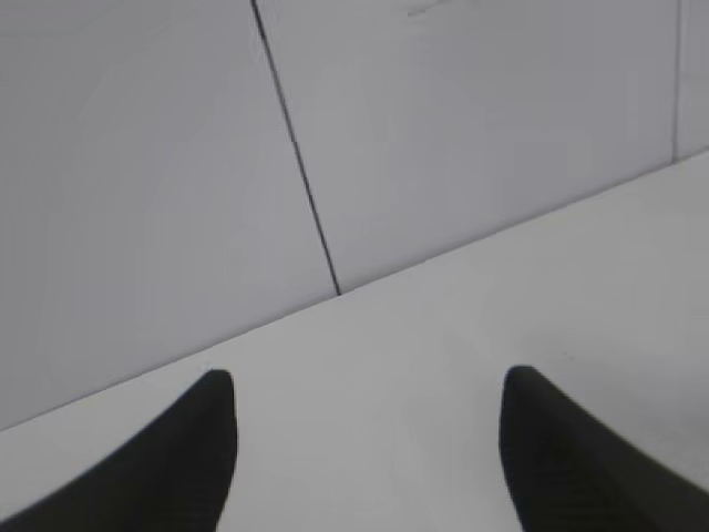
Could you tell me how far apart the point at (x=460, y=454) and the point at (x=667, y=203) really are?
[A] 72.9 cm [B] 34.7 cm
[B]
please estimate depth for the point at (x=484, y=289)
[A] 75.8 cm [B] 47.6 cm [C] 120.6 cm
[B]
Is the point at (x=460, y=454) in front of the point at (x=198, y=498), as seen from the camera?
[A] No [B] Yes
[A]
